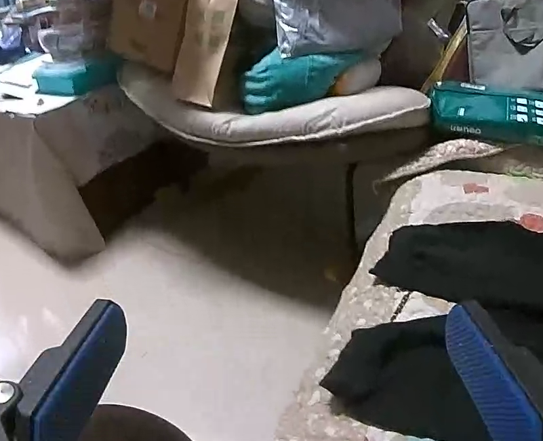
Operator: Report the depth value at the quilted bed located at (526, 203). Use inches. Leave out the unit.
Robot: 23.1
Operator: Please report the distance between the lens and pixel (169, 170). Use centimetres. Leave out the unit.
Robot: 138.5
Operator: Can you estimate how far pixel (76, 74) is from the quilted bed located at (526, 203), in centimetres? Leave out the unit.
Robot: 110.9
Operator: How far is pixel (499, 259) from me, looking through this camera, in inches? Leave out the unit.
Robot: 18.6
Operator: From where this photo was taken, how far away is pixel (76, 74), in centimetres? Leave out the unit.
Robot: 100.8
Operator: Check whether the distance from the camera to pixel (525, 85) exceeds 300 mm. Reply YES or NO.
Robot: YES
